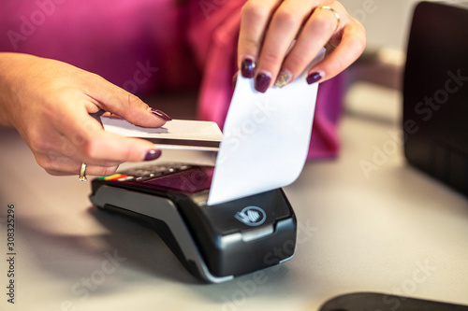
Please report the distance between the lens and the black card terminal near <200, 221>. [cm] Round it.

51

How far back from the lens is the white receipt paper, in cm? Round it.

51

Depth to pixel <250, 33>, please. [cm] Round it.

51

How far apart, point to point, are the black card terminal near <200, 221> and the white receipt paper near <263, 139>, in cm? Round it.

7

